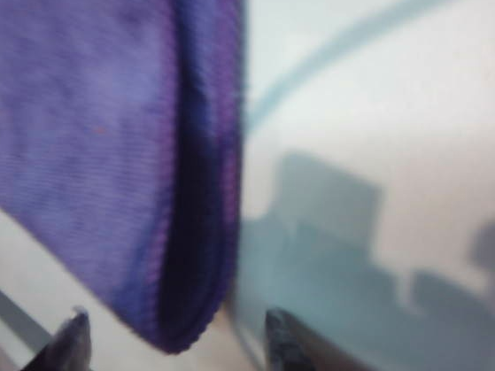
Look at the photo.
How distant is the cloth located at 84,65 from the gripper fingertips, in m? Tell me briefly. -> Right now, the cloth located at 84,65 is 0.076 m from the gripper tips.
